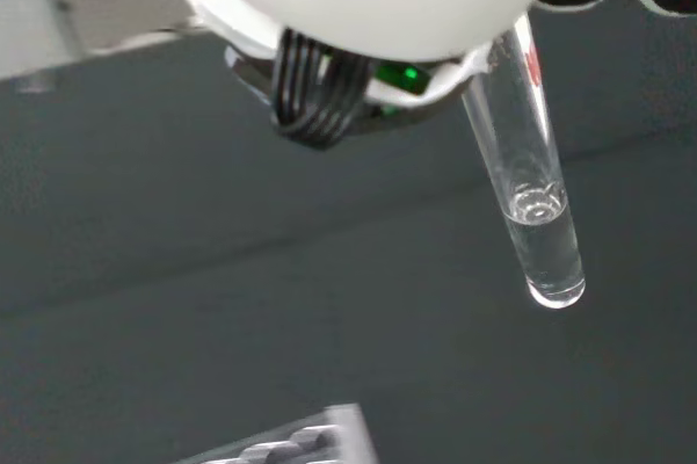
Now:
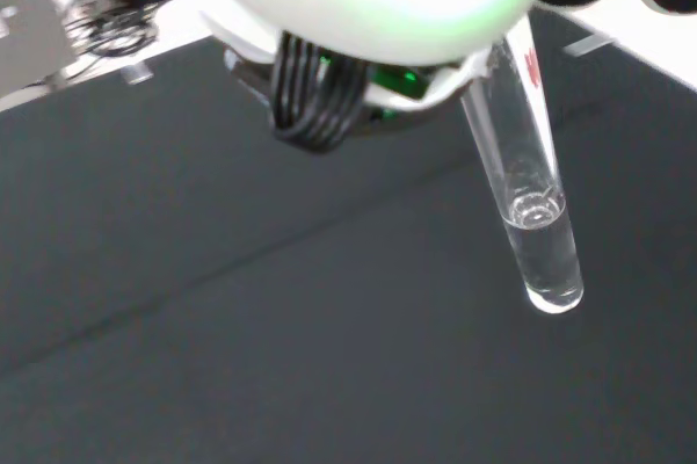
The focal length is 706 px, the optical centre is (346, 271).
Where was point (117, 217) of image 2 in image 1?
[266, 152]
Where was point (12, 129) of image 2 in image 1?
[170, 56]
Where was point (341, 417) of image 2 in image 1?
[475, 370]
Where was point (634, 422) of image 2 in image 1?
out of view
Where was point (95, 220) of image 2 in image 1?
[245, 152]
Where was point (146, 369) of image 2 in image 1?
[288, 296]
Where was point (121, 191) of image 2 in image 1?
[271, 128]
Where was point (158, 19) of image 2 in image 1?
out of view
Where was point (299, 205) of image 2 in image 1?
[444, 165]
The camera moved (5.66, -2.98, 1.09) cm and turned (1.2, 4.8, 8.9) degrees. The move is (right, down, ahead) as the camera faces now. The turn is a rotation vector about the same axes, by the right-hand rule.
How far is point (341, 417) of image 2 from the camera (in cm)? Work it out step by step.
Same point in image 1: (475, 370)
Lens distortion: small
Corrected for the turn = (475, 370) rotated by (-1.2, -4.8, -8.9) degrees = (430, 367)
Shift in x = 430 − 341 = 89 px
Pixels from centre = 430 − 346 = 84 px
Depth = (focal length × move right − pixels from centre × move ahead) ÷ shift = (706 × 5.66 − 84 × 1.09) ÷ 89 = (3995.96 − 91.56) ÷ 89 = 3904.4 ÷ 89 = 43.9 cm
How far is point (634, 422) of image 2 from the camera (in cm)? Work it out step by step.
Same point in image 1: out of view, so can't triangulate
Depth by eye ≈ 42.5 cm
